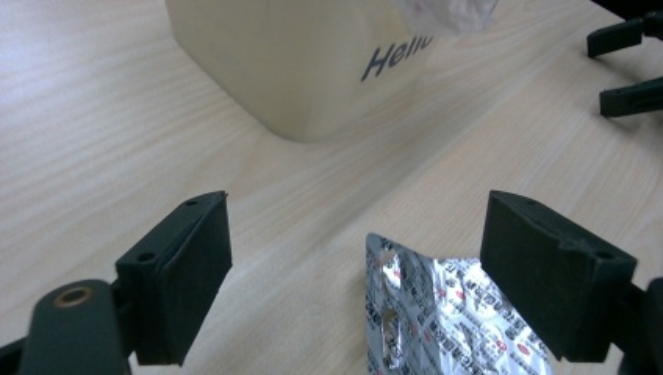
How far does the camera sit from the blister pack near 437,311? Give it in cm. 15.1 cm
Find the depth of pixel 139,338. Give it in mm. 67 mm
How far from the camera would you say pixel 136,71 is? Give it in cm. 20.3 cm
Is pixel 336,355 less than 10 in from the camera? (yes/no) yes
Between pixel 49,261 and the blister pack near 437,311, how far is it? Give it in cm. 16.4 cm
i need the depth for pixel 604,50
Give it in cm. 32.9 cm
